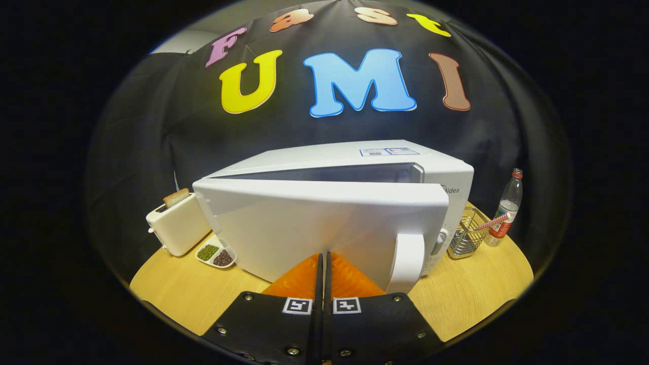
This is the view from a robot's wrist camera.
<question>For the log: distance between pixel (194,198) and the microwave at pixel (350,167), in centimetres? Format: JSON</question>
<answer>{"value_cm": 51.4}</answer>
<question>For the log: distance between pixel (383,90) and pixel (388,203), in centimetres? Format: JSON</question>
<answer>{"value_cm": 51.3}</answer>
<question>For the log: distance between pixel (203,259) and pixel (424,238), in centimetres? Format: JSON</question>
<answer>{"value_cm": 49.4}</answer>
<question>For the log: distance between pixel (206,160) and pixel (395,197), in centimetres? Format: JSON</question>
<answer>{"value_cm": 78.8}</answer>
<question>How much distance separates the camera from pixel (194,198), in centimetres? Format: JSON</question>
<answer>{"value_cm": 40.6}</answer>
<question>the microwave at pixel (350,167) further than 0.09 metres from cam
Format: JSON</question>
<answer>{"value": true}</answer>
